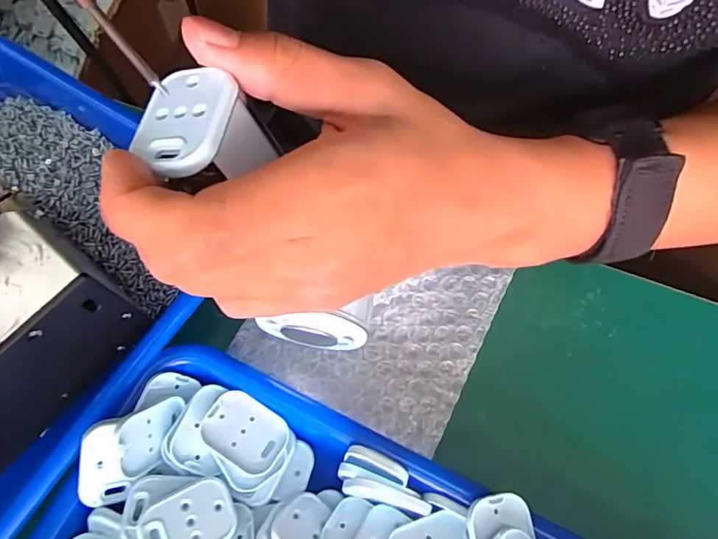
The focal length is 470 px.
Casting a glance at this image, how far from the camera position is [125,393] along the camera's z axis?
226 millimetres

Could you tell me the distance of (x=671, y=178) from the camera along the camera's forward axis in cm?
17.9

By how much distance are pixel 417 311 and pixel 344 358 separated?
1.97 inches

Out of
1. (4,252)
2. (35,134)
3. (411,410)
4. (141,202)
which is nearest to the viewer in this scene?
(141,202)

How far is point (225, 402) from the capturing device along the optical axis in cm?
22.7

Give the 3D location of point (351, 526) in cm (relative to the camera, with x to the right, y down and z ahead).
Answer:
(-0.4, 11.7, 21.2)

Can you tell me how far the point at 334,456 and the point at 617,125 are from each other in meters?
0.199

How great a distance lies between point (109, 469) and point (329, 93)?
0.629 feet

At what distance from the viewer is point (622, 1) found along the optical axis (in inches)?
6.56

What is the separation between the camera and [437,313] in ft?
0.891

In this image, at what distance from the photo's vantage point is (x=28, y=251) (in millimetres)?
190

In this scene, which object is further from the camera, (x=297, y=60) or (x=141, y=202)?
(x=297, y=60)

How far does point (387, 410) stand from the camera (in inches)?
9.84

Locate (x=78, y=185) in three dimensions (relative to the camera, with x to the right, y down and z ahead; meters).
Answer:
(-0.175, -0.052, 0.287)

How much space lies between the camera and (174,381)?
0.233m

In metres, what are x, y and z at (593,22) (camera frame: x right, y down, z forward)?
(0.089, -0.094, 0.179)

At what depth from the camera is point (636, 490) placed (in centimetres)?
27.4

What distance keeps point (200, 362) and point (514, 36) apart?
223 millimetres

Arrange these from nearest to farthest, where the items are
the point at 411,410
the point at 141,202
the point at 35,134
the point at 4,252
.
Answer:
the point at 141,202
the point at 4,252
the point at 411,410
the point at 35,134

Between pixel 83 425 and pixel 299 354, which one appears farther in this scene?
pixel 299 354

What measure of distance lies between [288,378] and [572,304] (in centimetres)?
17.1

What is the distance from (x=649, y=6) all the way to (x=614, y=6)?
0.011 m

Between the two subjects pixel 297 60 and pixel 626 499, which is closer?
pixel 297 60
